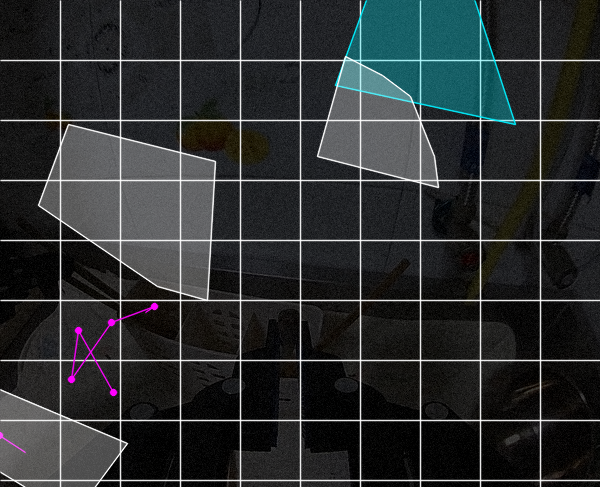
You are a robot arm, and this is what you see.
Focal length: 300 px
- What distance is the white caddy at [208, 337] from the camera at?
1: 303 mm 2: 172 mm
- 1
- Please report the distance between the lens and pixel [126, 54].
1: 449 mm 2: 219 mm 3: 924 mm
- 2
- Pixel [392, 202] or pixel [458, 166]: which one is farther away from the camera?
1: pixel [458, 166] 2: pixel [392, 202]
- 2
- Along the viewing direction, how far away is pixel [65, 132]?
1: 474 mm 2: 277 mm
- 2
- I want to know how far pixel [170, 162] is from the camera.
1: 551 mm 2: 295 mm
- 2
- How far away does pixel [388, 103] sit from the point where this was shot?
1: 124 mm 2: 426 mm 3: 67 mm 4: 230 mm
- 4
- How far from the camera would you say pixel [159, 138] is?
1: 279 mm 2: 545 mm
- 1
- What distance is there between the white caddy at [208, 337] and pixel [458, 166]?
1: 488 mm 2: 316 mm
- 2
